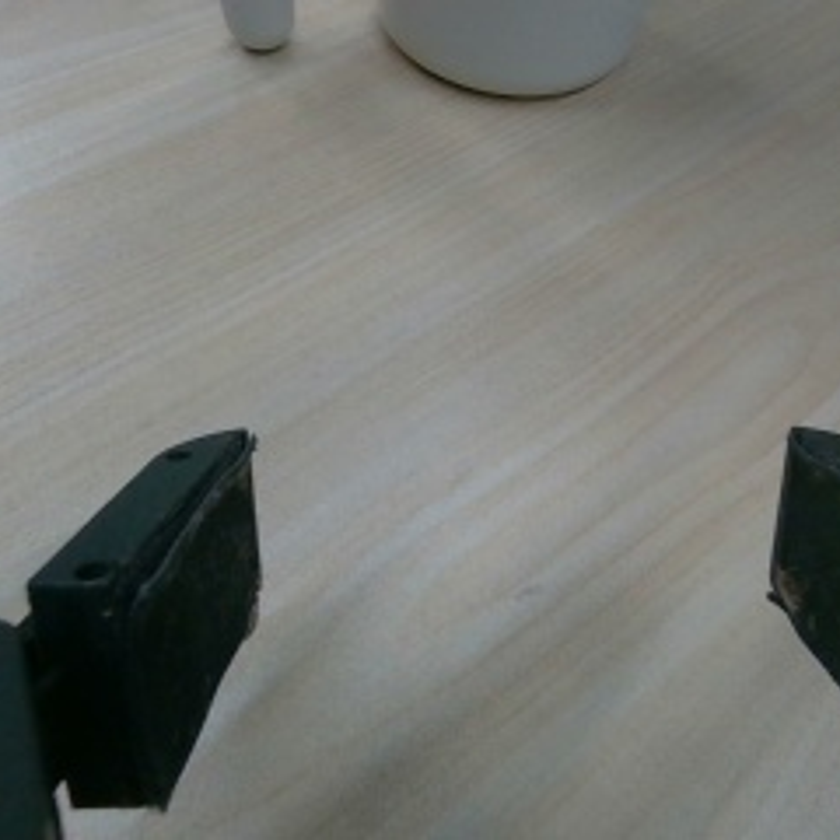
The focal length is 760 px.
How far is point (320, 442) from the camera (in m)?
0.137
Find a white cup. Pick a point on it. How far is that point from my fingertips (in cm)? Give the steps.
Where the fingertips would meet: at (523, 471), depth ≈ 11.4 cm
White cup: at (512, 47), depth ≈ 18.0 cm
Ahead = object depth - fingertip depth = 18.0 - 11.4 = 6.6 cm
Right of the fingertips ≈ 0.3 cm
Down from the fingertips ≈ -9.6 cm
Distance = √(ahead² + right² + down²) = √(6.6² + 0.3² + (-9.6)²) = 11.7 cm
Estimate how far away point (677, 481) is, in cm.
13.9
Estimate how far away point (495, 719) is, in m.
0.115
